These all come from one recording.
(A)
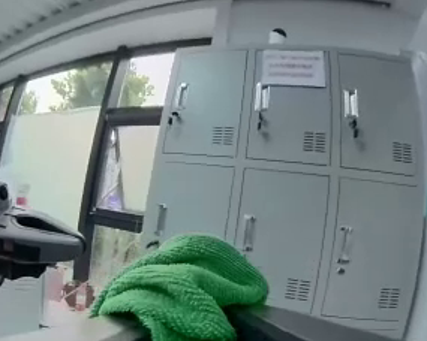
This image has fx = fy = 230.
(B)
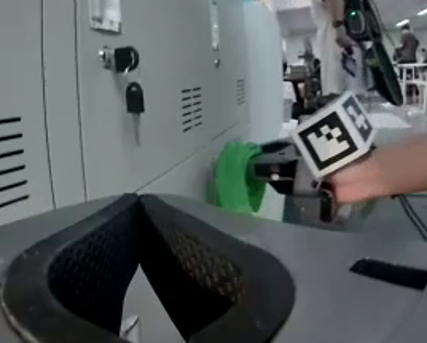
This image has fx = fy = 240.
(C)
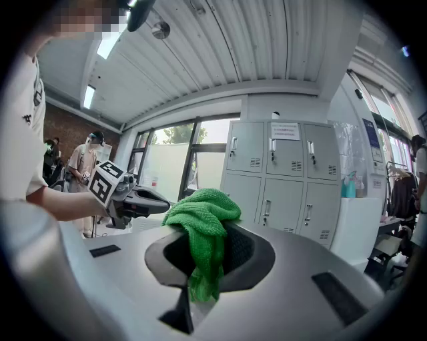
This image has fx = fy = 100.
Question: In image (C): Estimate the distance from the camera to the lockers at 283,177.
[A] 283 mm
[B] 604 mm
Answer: B

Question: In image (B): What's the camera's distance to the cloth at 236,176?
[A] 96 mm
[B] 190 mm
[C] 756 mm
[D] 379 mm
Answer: D

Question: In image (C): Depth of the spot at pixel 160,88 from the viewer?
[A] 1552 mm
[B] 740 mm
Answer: A

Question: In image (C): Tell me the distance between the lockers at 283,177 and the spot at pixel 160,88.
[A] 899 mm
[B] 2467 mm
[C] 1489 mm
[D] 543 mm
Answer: B

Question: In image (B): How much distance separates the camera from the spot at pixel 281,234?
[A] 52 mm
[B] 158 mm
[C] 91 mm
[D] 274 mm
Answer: C

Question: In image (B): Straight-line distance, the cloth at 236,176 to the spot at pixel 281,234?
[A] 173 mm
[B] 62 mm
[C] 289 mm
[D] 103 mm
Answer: C

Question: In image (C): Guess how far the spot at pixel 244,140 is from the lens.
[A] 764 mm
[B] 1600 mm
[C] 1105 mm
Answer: A

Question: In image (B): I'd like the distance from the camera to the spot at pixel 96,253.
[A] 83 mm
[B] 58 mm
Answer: A

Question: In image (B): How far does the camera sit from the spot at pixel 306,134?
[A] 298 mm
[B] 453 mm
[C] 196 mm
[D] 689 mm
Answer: A

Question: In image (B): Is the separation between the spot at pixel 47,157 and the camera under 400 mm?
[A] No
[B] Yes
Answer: B

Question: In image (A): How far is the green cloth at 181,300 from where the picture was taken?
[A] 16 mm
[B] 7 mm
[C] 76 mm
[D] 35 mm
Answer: C

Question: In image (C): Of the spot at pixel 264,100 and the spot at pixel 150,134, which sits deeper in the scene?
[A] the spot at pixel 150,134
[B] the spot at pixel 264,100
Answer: A

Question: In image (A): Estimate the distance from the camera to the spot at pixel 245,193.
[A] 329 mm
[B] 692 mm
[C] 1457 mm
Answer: B

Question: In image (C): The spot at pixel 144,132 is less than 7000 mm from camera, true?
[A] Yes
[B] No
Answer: A

